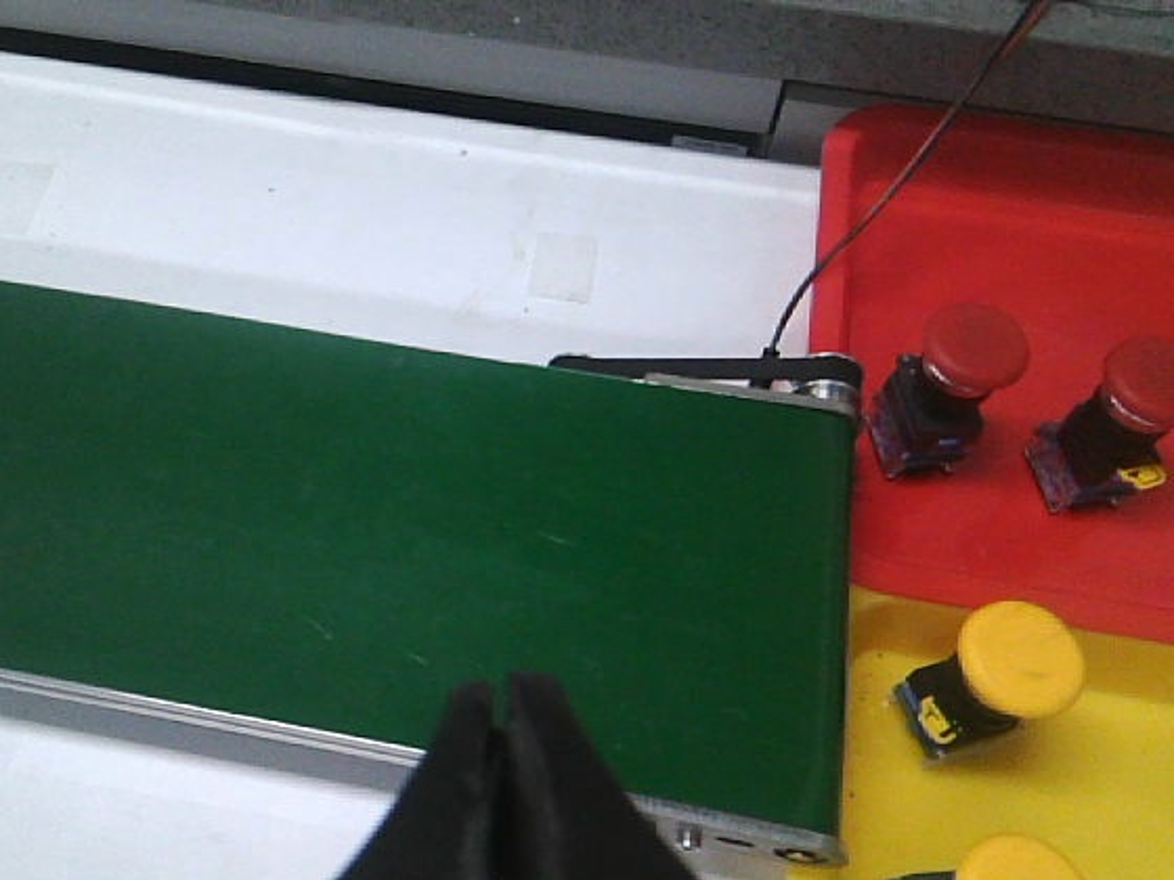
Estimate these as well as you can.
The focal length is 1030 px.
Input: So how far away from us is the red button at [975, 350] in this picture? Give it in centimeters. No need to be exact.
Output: Approx. 38 cm
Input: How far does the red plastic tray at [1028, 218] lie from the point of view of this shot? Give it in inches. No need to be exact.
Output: Approx. 20 in
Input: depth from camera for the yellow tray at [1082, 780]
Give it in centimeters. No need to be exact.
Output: Approx. 38 cm
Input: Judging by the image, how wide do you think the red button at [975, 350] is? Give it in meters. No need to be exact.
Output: Approx. 0.04 m
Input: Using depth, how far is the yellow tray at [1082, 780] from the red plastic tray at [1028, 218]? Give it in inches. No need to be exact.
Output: Approx. 11 in
